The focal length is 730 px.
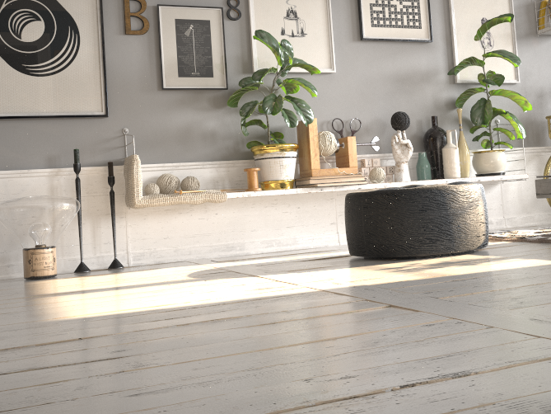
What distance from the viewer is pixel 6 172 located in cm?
418

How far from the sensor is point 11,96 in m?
4.19

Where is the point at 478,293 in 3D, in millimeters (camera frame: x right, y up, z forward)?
(612, -260, 2186)

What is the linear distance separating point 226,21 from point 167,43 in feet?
1.40

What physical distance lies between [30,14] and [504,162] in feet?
10.6

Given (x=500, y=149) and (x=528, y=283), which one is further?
(x=500, y=149)

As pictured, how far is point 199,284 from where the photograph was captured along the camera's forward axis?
3.08m

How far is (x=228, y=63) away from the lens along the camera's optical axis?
15.2 feet

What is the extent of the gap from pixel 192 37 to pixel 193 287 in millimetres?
2096

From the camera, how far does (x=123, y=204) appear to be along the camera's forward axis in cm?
441

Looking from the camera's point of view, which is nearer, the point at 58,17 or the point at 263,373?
the point at 263,373

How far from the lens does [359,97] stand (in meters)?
4.97

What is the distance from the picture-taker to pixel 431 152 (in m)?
4.99

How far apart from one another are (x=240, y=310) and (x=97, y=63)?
8.54ft

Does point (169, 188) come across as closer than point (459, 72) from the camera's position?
Yes

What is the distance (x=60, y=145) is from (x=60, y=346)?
2.63 m

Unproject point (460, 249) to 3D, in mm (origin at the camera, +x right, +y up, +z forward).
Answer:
(879, -202, 3424)

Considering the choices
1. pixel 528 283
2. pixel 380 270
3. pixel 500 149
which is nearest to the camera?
pixel 528 283

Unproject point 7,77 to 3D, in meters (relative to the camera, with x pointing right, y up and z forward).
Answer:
(-1.50, 0.73, 4.18)

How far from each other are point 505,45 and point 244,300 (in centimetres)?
379

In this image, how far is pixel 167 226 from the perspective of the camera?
4503 millimetres

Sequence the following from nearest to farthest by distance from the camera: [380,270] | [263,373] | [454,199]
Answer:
1. [263,373]
2. [380,270]
3. [454,199]

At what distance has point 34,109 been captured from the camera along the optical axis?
4230mm
